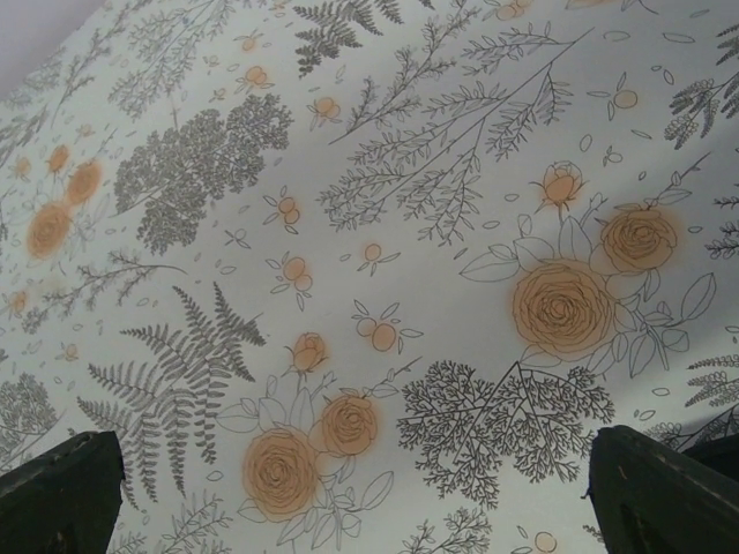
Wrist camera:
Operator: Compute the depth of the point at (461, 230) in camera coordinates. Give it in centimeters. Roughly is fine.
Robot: 23 centimeters.
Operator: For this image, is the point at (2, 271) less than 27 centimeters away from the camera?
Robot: No.
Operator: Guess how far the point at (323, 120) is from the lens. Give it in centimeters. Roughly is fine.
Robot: 28 centimeters.
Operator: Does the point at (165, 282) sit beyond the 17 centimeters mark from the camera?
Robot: Yes.
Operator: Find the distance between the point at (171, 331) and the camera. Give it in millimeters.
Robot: 274 millimeters.
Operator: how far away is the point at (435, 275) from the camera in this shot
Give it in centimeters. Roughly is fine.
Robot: 23 centimeters.
